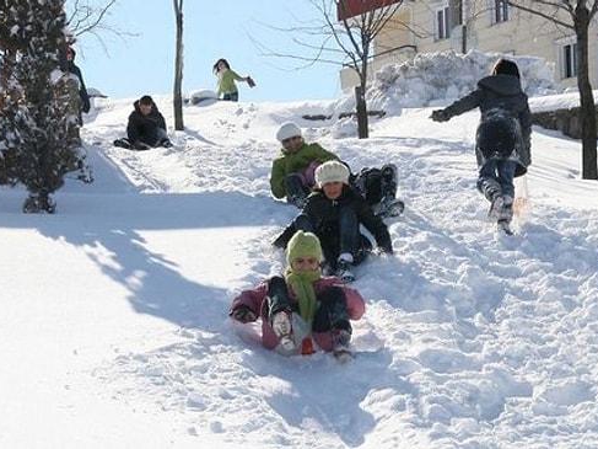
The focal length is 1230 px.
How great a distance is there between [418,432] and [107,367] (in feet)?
5.45

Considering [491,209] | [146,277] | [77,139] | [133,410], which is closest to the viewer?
[133,410]

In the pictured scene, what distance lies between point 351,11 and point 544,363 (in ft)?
69.6

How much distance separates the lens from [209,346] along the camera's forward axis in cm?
693

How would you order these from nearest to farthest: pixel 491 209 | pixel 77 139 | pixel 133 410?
1. pixel 133 410
2. pixel 491 209
3. pixel 77 139

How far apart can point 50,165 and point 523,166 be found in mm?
4564

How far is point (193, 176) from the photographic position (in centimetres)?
1478

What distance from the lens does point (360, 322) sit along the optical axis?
7652 mm

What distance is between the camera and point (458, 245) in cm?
986

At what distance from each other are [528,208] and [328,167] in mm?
2467

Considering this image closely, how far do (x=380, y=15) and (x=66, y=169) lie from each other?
1339 cm

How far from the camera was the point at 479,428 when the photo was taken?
574 centimetres

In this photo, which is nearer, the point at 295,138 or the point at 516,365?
the point at 516,365

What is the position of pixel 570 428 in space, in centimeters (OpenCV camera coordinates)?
(128, 96, 575)

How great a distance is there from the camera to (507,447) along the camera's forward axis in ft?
18.2

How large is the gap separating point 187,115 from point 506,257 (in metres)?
18.3

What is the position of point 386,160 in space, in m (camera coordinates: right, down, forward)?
(1.11, -0.82, 15.64)

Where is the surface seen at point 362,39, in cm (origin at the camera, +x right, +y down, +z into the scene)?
(123, -354, 2355)

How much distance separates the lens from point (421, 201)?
1219 cm

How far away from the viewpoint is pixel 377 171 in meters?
11.1

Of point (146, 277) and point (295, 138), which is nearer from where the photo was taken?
point (146, 277)

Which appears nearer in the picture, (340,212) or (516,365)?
(516,365)

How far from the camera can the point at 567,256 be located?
9.26 meters
